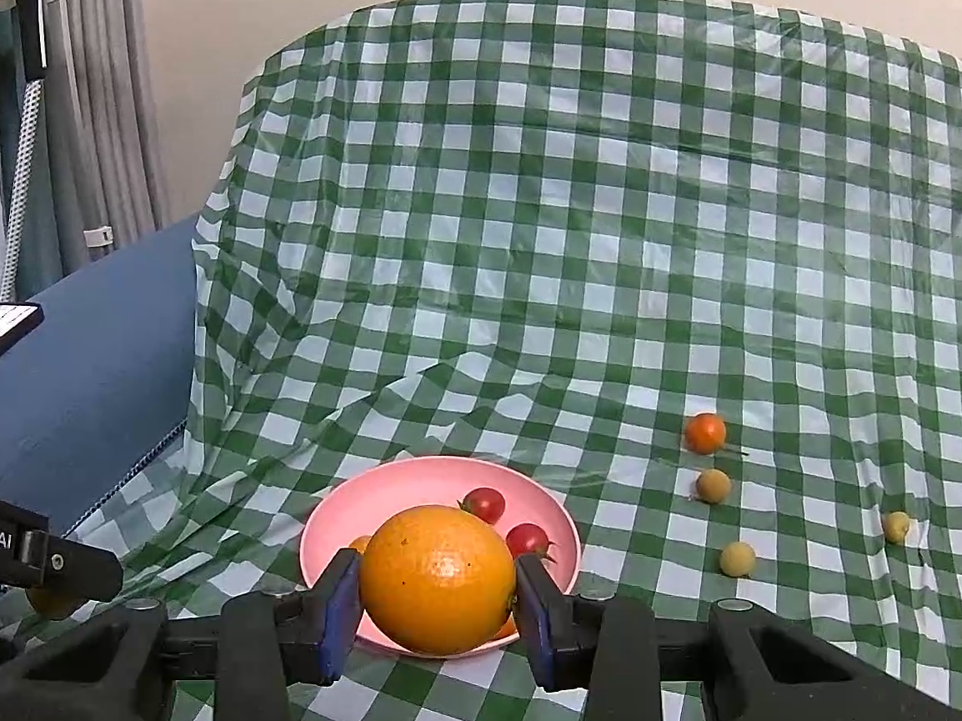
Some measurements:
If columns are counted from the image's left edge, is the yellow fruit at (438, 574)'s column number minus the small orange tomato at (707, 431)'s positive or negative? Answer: Negative
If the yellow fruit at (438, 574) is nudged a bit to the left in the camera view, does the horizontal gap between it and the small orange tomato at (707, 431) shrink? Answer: No
